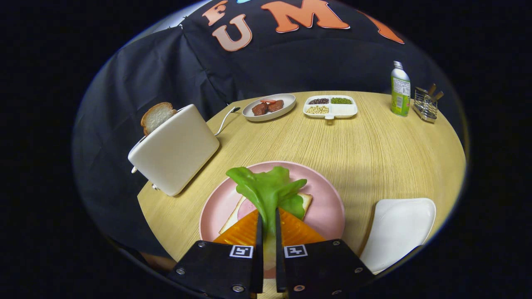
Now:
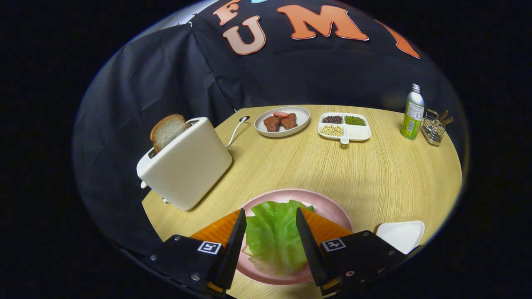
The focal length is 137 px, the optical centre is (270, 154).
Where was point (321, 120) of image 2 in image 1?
[307, 102]
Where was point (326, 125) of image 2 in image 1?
[312, 106]
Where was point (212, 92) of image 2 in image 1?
[205, 89]
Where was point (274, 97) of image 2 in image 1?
[265, 89]
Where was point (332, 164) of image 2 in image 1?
[317, 140]
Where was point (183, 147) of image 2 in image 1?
[169, 130]
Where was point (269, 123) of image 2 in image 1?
[256, 109]
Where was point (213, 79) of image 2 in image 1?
[205, 76]
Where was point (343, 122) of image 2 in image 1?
[329, 102]
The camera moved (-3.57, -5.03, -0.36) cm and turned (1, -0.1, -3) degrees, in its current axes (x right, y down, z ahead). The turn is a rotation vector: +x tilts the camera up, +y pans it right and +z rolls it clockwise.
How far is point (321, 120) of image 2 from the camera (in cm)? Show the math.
Same point in image 1: (307, 102)
Lens distortion: too large to triangulate
Depth by eye ≈ 40.8 cm
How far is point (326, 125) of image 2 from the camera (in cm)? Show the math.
Same point in image 1: (312, 106)
Lens distortion: too large to triangulate
Depth by eye ≈ 37.4 cm
